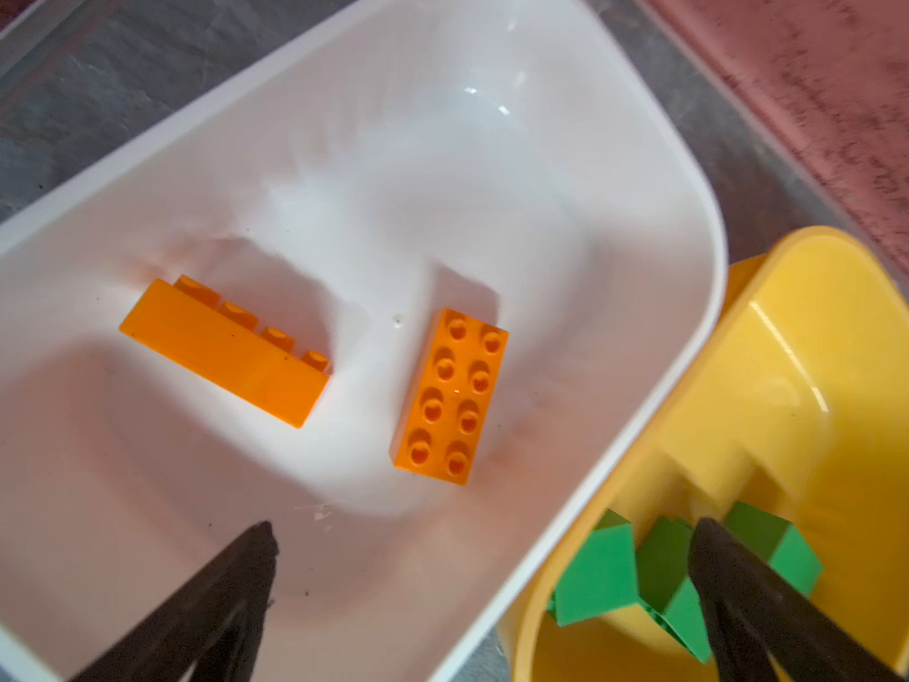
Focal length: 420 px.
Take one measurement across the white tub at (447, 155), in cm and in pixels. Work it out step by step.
Real span ≈ 16.4 cm
Opposite edges: (145, 133), (475, 642)
Span in pixels = √((475 - 145)² + (642 - 133)²) = 607 px
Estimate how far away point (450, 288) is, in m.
0.199
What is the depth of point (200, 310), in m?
0.141
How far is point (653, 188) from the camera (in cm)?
18.3
